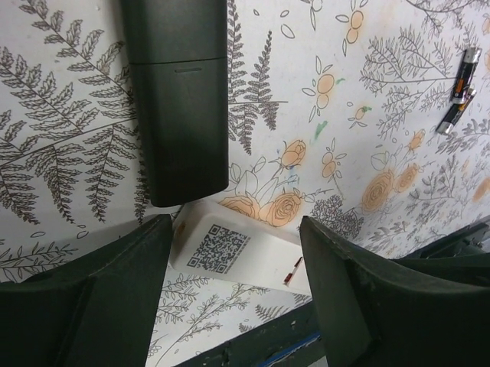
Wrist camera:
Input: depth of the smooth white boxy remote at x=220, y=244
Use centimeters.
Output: 15.3
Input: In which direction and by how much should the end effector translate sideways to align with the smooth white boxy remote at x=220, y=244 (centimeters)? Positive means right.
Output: -0.8
